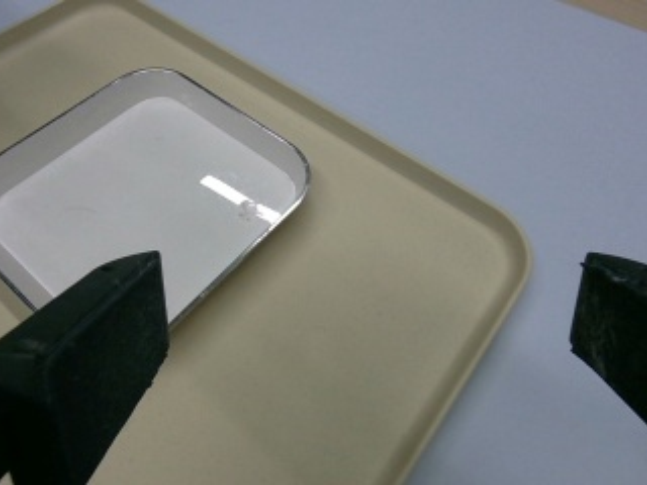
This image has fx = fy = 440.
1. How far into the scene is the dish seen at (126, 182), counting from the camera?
approximately 26 cm
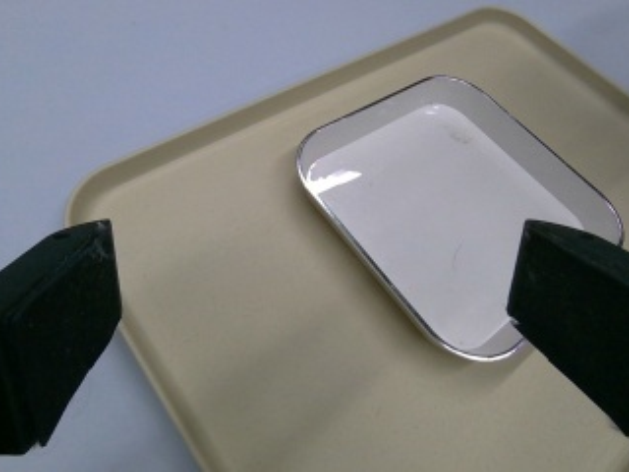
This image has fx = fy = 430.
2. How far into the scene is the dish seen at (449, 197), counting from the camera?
approximately 26 cm
